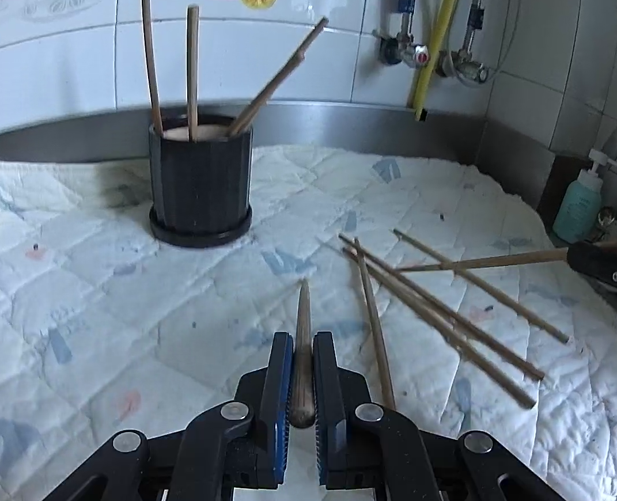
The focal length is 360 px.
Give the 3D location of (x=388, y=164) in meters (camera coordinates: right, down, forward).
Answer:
(0.119, -0.128, 0.510)

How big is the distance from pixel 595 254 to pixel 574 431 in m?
0.144

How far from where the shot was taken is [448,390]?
22.9cm

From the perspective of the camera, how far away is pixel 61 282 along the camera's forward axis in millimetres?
266

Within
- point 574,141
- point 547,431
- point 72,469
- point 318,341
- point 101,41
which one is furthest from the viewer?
point 574,141

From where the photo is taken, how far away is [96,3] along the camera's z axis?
10.99 inches

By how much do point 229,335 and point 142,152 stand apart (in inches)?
10.63

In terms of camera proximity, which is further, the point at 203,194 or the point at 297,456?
the point at 203,194

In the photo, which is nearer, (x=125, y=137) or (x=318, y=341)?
(x=318, y=341)

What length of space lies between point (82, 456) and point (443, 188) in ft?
1.799

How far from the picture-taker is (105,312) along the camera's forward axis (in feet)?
0.819

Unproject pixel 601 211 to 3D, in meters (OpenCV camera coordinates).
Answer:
(0.622, -0.082, 0.557)

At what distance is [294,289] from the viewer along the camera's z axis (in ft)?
1.008

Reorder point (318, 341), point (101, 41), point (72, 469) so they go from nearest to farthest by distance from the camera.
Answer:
point (318, 341), point (72, 469), point (101, 41)

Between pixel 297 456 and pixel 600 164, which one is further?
pixel 600 164

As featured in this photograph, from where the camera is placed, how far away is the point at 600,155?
0.405 metres

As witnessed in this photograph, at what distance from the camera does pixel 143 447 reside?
64mm

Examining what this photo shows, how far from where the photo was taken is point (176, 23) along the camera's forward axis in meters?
0.339

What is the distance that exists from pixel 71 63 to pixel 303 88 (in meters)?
0.315

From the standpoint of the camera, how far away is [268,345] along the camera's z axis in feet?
0.818

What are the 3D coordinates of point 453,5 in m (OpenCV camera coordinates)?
(0.225, -0.378, 0.417)

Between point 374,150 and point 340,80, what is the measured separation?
121 millimetres

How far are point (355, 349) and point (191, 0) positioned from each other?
0.418m
